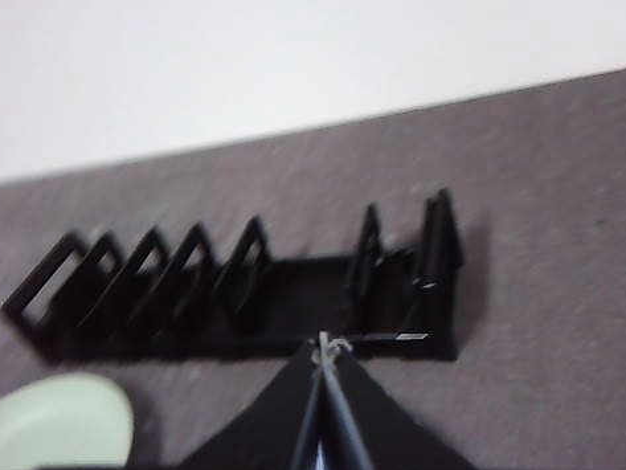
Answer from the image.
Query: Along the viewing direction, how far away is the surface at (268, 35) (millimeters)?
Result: I'd estimate 783 millimeters.
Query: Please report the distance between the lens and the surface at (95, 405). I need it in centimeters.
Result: Around 50.5 centimeters.
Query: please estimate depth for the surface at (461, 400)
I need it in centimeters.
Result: It's about 41.6 centimeters away.
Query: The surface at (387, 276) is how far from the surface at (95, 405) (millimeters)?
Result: They're about 270 millimeters apart.
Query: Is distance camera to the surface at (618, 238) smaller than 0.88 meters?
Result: Yes.
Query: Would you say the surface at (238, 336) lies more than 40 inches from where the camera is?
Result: No.
